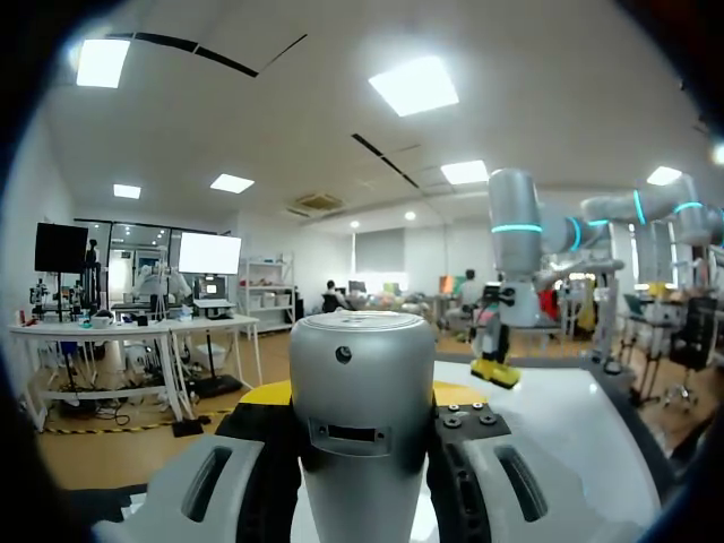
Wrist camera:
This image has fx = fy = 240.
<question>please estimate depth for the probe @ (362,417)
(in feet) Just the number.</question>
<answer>0.2</answer>
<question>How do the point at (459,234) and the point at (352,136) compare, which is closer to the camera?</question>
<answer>point at (352,136)</answer>
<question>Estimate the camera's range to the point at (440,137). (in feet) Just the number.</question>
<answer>7.4</answer>
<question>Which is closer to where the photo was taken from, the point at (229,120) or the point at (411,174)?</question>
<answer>point at (229,120)</answer>
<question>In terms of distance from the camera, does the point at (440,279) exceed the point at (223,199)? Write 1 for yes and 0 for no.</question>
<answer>1</answer>
